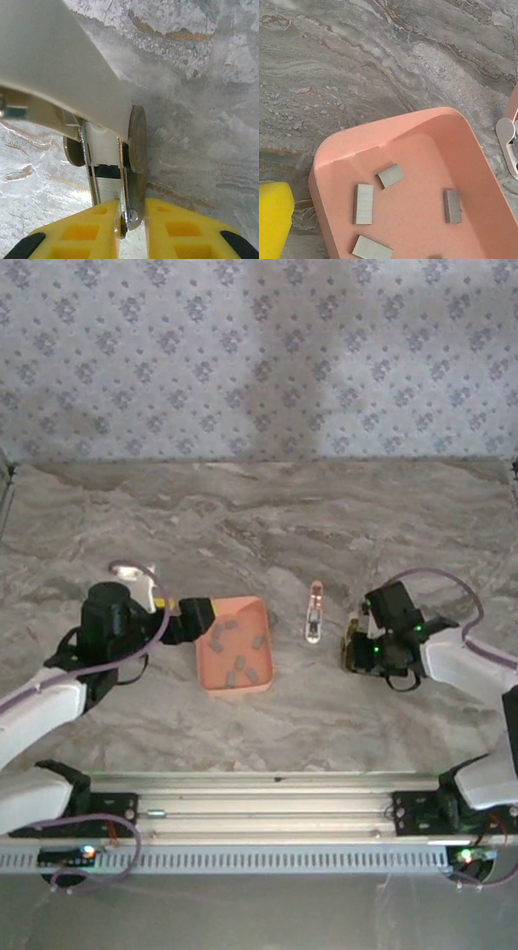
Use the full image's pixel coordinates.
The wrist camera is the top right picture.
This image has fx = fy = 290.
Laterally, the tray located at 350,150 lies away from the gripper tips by 6.3 cm to the left.
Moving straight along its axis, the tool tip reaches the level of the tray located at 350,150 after 10.7 cm.
